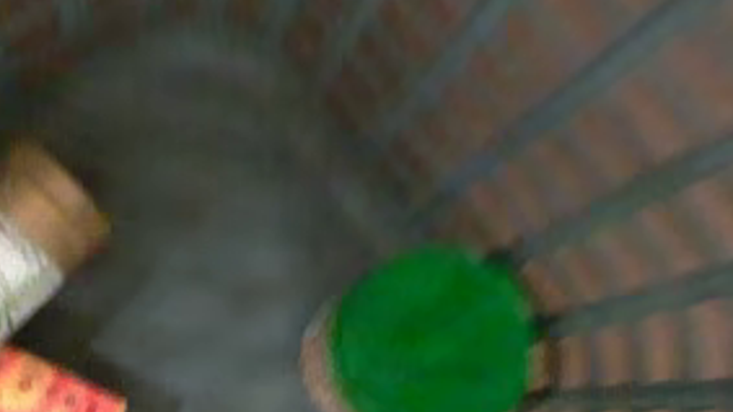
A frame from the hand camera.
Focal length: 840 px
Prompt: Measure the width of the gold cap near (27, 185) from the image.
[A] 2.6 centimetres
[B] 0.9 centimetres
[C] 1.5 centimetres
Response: A

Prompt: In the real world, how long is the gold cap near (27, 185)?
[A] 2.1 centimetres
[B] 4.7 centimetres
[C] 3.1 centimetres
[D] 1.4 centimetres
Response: B

